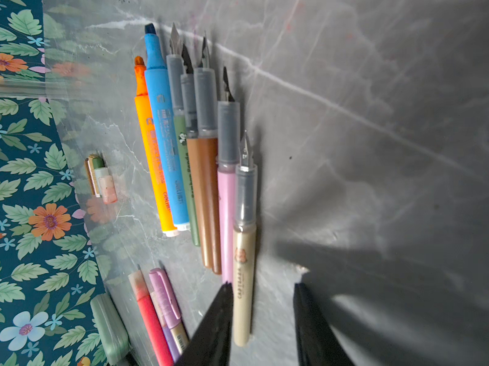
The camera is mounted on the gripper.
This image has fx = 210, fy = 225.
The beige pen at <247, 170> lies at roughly 9.1 cm from the camera.
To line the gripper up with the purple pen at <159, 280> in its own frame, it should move 10.6 cm left and 10.1 cm down.
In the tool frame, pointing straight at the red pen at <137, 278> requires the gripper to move down.
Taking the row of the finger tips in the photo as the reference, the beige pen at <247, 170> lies above it.
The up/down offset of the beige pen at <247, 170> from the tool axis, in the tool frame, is 4.9 cm up.
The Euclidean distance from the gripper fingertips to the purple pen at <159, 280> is 17.0 cm.
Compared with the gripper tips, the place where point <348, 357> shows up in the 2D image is lower.
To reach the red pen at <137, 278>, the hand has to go left.
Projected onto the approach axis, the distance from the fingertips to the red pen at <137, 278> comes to 13.5 cm.
